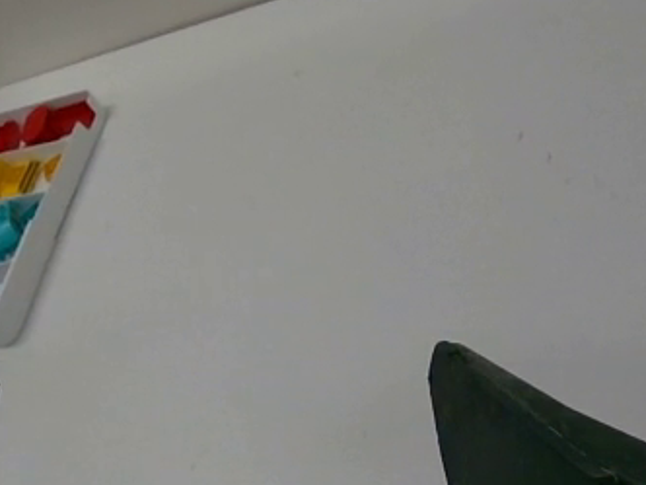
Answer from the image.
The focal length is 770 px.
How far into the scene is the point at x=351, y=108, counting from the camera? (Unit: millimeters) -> 769 mm from the camera.
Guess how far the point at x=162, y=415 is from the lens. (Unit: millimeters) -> Maybe 644 mm.
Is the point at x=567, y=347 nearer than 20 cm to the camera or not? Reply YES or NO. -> NO.
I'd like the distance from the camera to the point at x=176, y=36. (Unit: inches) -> The point at x=176, y=36 sits about 38.8 in away.
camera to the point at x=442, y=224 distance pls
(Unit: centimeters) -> Maybe 64.1 cm.
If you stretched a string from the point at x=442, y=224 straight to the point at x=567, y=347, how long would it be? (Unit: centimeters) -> roughly 15.0 cm
